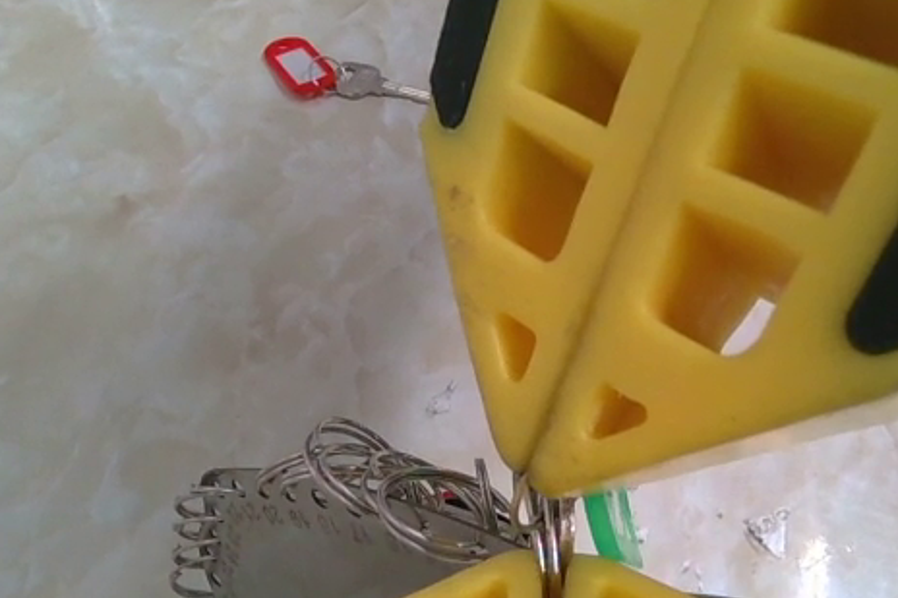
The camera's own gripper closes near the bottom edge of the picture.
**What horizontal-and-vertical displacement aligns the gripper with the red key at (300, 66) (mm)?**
Go 119 mm to the left and 22 mm up.

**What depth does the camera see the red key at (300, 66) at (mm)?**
That's 355 mm.

